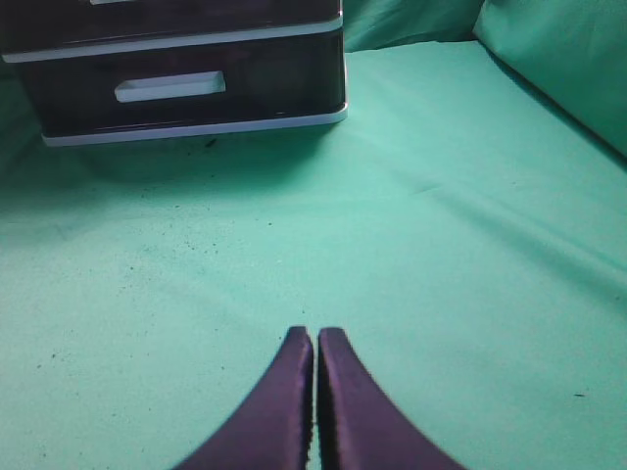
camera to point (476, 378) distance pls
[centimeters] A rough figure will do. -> 25cm
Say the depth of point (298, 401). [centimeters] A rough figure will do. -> 8cm
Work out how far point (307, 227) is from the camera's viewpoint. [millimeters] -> 359mm
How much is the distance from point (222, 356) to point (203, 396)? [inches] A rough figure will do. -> 1in
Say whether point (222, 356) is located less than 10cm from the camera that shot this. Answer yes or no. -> no
